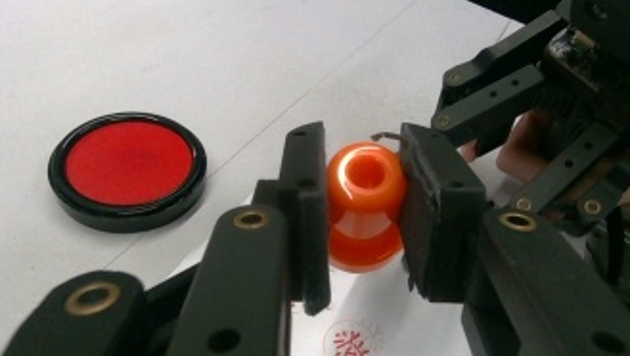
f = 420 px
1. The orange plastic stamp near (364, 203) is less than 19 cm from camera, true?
Yep.
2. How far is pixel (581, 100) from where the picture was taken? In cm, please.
Approximately 15.7 cm.
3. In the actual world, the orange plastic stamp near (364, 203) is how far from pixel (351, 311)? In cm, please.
Approximately 9.6 cm.
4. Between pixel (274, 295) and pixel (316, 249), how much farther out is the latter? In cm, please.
Approximately 2.6 cm.
